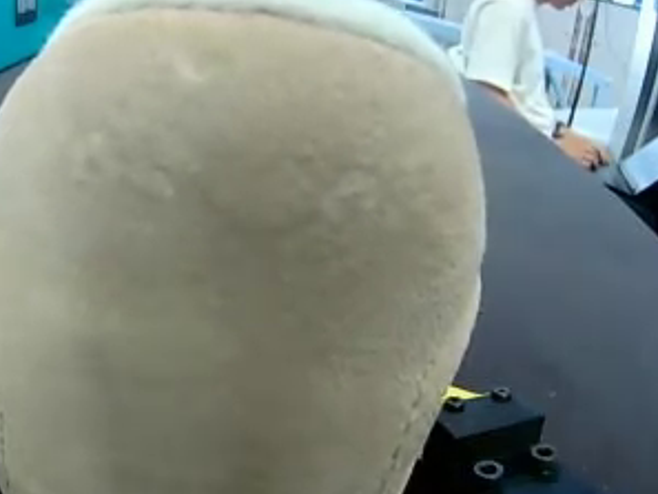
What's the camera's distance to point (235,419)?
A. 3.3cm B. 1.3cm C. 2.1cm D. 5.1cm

D

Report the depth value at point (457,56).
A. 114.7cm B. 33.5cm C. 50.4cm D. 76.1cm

A

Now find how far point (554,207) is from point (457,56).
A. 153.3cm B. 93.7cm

B

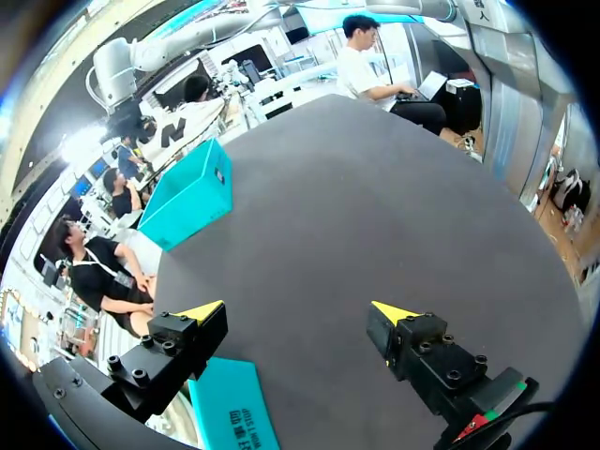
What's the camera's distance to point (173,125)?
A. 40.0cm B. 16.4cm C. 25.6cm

A

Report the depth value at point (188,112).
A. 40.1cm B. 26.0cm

A

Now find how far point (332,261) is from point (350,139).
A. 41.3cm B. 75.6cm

A

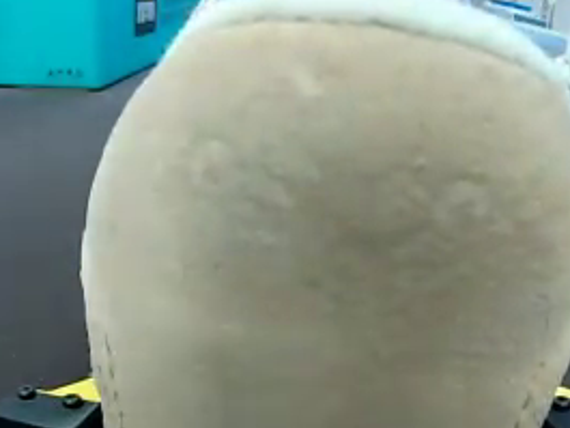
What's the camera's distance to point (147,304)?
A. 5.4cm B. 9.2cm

A

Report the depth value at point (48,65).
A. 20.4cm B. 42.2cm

B

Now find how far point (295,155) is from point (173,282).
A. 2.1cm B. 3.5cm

A

